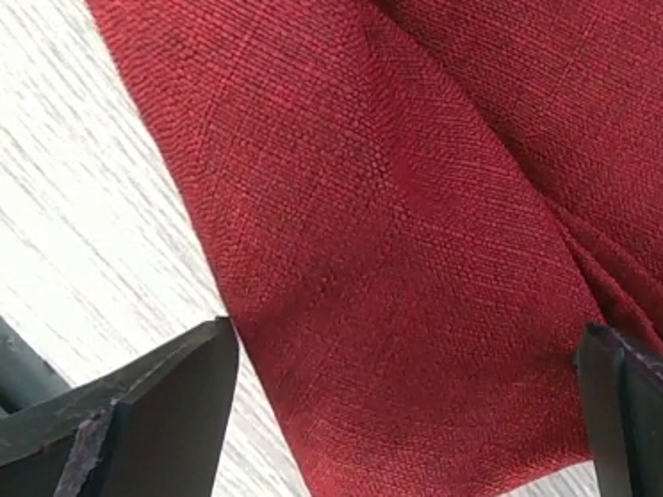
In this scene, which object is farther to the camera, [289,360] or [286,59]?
[289,360]

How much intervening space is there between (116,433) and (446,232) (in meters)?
0.070

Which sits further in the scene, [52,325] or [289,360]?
[52,325]

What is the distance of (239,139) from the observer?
0.126m

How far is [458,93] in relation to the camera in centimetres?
13.8

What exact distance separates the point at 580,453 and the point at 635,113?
75 millimetres

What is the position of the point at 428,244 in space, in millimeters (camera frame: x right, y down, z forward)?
(19, -1, 136)

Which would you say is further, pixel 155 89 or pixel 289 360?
pixel 289 360

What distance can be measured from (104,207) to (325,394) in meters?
0.072

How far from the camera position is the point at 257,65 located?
119mm

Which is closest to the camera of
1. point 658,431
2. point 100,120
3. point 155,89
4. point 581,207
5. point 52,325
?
point 658,431

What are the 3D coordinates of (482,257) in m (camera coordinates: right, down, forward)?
(0.030, 0.002, 0.138)

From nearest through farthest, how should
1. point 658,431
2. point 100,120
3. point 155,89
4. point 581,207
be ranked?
point 658,431
point 155,89
point 581,207
point 100,120

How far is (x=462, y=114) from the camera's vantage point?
0.137 m

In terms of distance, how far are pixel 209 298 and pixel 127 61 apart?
7.3cm

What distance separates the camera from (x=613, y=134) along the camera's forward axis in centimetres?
13.8

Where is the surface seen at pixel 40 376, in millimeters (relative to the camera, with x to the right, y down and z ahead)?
(-85, 38, 216)

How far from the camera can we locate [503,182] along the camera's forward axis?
5.42 inches

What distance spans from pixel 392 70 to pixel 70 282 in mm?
104

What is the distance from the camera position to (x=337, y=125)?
0.408 ft

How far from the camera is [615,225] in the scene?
14.6cm

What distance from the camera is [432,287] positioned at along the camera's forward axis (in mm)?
139

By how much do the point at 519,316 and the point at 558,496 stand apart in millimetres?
75
